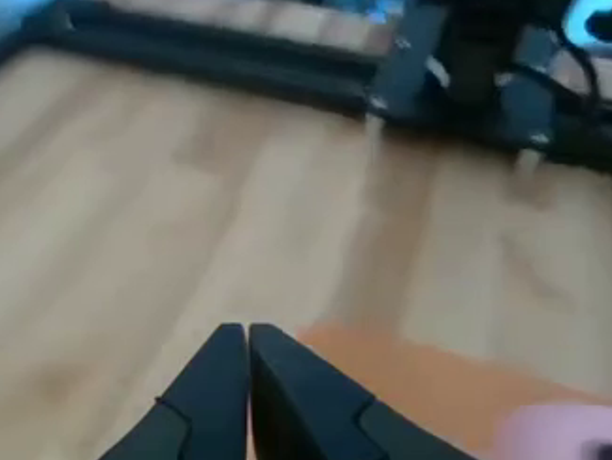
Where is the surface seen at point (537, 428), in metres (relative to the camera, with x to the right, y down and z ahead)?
(0.072, 0.063, 0.207)

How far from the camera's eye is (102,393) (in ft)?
0.90

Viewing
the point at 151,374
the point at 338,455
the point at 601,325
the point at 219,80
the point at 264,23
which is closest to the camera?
the point at 338,455

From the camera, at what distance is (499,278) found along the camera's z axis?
370 millimetres

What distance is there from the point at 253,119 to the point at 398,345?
0.27 meters

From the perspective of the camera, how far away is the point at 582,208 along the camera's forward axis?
430 millimetres

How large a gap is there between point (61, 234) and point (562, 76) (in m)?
0.37

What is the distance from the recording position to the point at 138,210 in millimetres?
373

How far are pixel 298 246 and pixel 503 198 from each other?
0.15 m

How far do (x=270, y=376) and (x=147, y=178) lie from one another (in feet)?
1.09

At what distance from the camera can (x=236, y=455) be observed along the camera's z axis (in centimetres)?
6.2

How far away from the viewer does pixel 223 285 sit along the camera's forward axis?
1.102ft

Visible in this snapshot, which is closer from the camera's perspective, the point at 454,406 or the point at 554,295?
the point at 454,406

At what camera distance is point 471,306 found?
0.35 m

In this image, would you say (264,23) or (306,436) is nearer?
(306,436)

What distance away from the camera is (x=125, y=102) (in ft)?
1.52

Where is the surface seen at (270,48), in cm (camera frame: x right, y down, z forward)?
(-3.2, -15.5, 52.4)

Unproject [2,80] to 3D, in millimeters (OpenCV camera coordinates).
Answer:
(-249, -125, 470)

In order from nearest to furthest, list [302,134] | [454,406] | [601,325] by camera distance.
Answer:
1. [454,406]
2. [601,325]
3. [302,134]

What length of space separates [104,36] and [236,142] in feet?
0.60

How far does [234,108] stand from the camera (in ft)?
1.56

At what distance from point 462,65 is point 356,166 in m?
0.10
